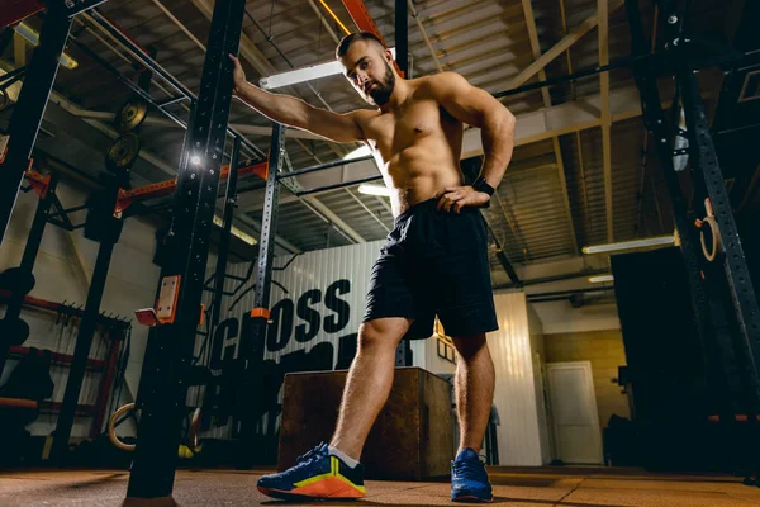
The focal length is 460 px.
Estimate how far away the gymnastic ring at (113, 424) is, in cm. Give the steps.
Endpoints: (125, 403), (125, 451)
Actual size ≈ 29.8 cm
Apparent size = 451 − 403 = 48 px
Depth = focal length × actual size ÷ apparent size = 460 × 29.8 ÷ 48 = 285.6 cm
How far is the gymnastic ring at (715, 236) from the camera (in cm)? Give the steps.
Endpoints: (709, 215), (711, 261)
Actual size ≈ 26.7 cm
Apparent size = √((711 − 709)² + (261 − 215)²) = 46 px
Depth = focal length × actual size ÷ apparent size = 460 × 26.7 ÷ 46 = 267.0 cm
